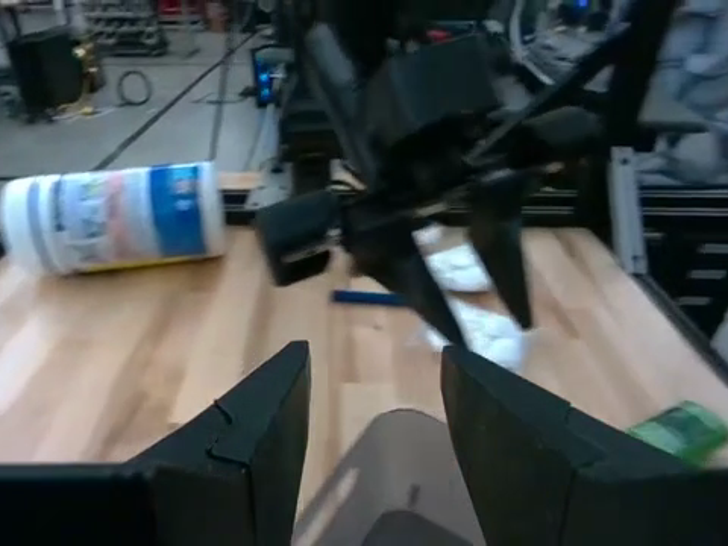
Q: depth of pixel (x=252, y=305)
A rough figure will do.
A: 49 cm
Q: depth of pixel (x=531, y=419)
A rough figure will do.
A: 7 cm
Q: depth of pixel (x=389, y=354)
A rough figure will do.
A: 44 cm
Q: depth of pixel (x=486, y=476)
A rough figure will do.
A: 8 cm
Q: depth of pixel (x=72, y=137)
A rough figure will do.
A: 330 cm
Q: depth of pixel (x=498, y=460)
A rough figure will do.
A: 8 cm
